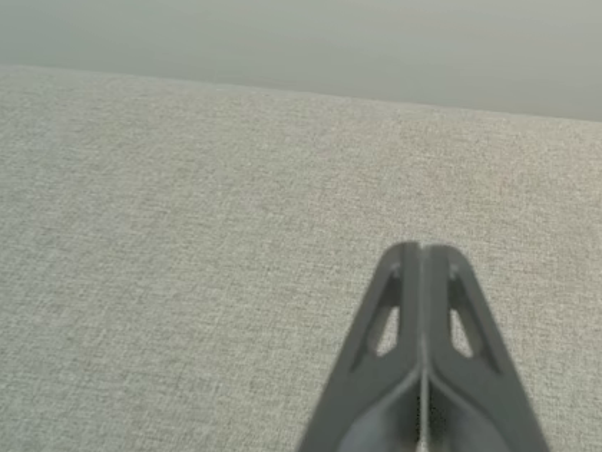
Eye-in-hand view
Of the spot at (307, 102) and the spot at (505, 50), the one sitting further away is the spot at (505, 50).
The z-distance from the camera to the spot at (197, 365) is 11 inches.
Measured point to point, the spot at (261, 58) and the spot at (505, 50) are 9 inches apart.
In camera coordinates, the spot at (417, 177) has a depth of 15 inches.
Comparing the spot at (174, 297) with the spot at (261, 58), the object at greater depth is the spot at (261, 58).
